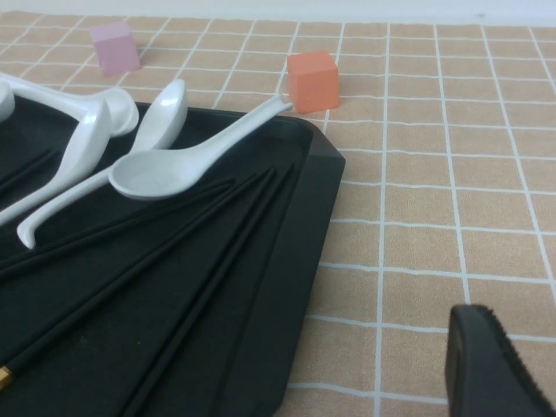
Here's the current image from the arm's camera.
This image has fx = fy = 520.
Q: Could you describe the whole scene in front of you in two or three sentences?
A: A black tray holding white spoons and dark, thin sticks that look like chopsticks sits on a tan surface with a white grid pattern. Behind the tray are two small blocks, one orange and one pinkish purple. A dark gripper finger shows at the lower right.
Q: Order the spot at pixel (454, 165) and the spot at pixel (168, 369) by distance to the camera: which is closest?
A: spot at pixel (168, 369)
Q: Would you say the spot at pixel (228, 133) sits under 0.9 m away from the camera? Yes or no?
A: Yes.
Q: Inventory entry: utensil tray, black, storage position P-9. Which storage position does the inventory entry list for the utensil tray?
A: The entry lists storage position P-9.
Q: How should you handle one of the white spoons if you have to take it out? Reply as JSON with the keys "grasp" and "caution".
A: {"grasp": "pinch the handle gently and lift straight up", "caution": "avoid knocking the other spoons lying close by"}
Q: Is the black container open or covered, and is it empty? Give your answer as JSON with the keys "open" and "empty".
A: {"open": true, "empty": false}
